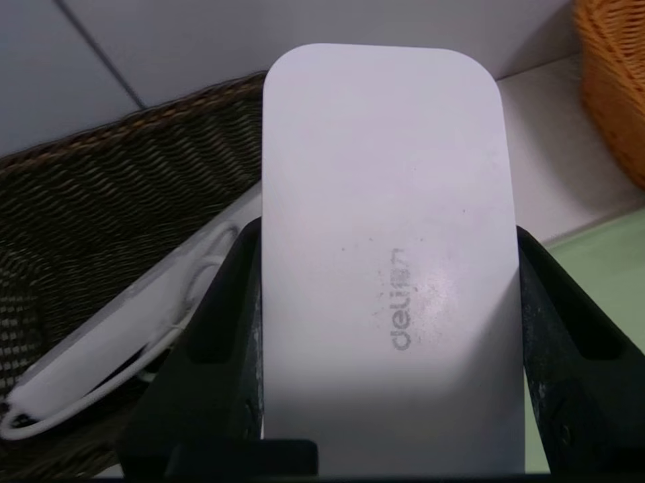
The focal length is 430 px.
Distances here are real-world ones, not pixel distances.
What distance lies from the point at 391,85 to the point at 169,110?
223 millimetres

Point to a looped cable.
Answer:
[112,384]

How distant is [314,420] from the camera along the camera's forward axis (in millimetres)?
100

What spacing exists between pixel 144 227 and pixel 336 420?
31.9 centimetres

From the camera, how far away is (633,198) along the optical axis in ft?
1.16

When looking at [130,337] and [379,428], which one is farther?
[130,337]

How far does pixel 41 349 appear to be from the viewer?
1.127 ft

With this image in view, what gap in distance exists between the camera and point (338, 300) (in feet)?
0.34

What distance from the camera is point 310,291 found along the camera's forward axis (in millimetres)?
105

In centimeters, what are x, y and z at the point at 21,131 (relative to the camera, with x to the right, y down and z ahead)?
(-18.8, -6.9, 28.2)

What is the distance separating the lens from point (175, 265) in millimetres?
305

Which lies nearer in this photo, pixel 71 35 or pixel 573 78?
pixel 71 35

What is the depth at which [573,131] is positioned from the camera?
0.38 metres

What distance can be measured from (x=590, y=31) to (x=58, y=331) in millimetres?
474

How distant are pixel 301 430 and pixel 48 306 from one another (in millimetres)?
335

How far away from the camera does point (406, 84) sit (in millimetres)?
116

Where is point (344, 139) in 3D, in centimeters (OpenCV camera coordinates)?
(0.6, -2.7, 11.3)

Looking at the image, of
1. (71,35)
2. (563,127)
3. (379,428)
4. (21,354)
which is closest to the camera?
(379,428)
